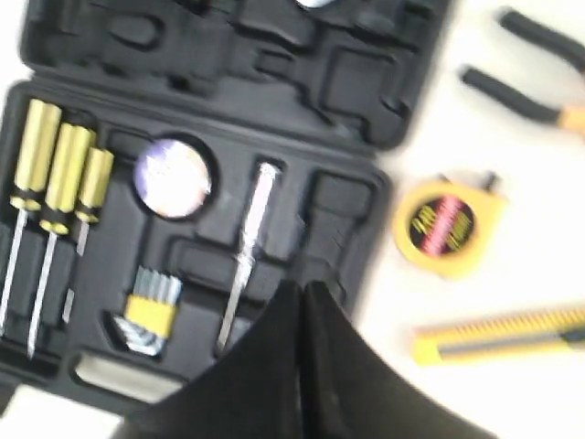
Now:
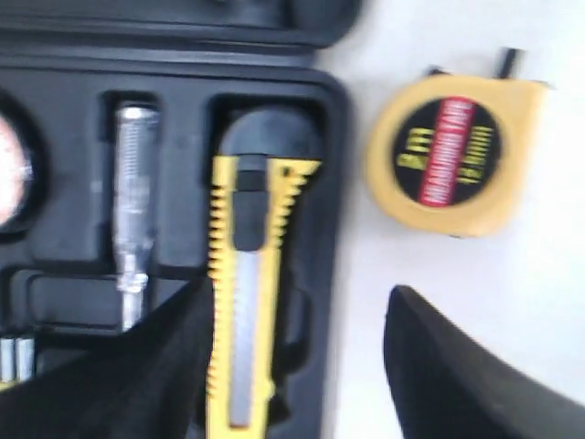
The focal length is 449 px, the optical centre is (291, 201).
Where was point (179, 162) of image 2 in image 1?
[288, 200]
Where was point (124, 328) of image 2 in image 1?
[234, 287]
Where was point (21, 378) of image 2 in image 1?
[169, 302]
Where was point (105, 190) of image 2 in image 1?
[243, 207]
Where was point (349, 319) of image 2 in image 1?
[366, 314]
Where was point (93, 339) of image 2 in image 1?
[213, 290]
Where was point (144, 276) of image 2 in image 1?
[253, 259]
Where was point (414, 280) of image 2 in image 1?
[412, 299]
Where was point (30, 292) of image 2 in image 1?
[182, 254]
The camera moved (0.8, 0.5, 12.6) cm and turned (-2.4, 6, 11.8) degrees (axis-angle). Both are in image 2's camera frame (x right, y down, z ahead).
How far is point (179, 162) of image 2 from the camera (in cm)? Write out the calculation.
Same point in image 1: (288, 200)
Lens distortion: small
Without the rotation = (288, 200) rotated by (2.4, -6, -11.8) degrees = (239, 187)
Disparity in x = 239 − 179 = 60 px
Pixels from centre = 239 − 291 = -52 px
Depth = (focal length × move right − pixels from centre × move ahead) ÷ disparity = (449 × 0.8 − (-52) × 12.6) ÷ 60 = (359.2 − (-655.2)) ÷ 60 = 1014.4 ÷ 60 = 16.9 cm
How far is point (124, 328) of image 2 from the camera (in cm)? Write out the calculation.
Same point in image 1: (234, 287)
Lens distortion: small
Without the rotation = (234, 287) rotated by (2.4, -6, -11.8) degrees = (204, 284)
Disparity in x = 204 − 124 = 80 px
Pixels from centre = 204 − 291 = -87 px
Depth = (focal length × move right − pixels from centre × move ahead) ÷ disparity = (449 × 0.8 − (-87) × 12.6) ÷ 80 = (359.2 − (-1096.2)) ÷ 80 = 1455.4 ÷ 80 = 18.2 cm
